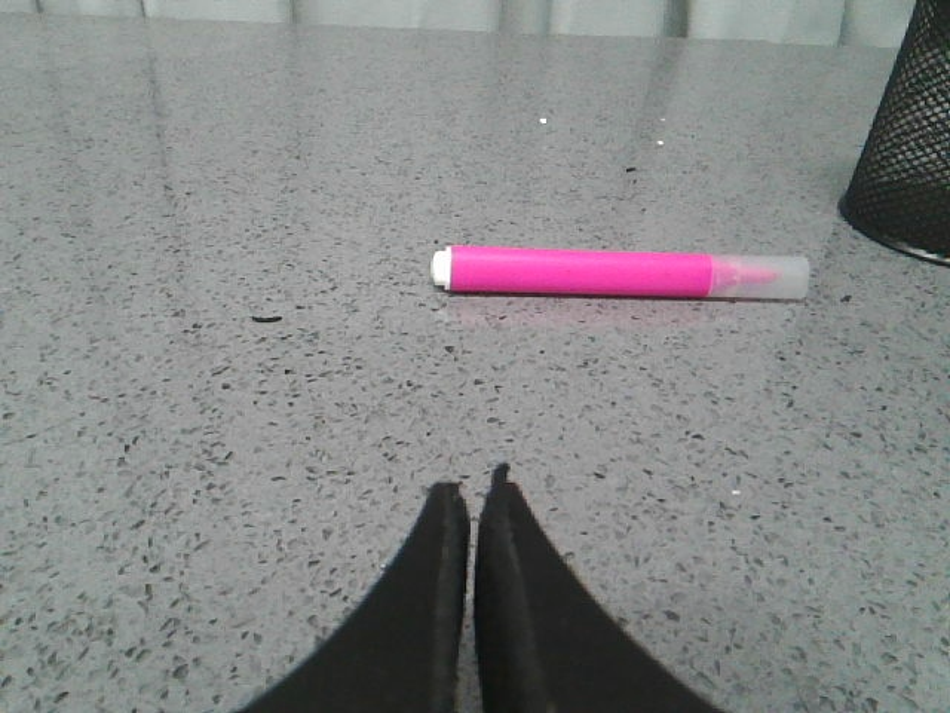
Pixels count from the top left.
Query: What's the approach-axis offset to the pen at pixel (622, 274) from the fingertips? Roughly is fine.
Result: 6 in.
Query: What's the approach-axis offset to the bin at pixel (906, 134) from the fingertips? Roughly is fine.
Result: 8 in.
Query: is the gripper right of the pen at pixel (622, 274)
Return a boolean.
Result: False
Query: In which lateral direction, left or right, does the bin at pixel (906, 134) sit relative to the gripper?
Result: Right.
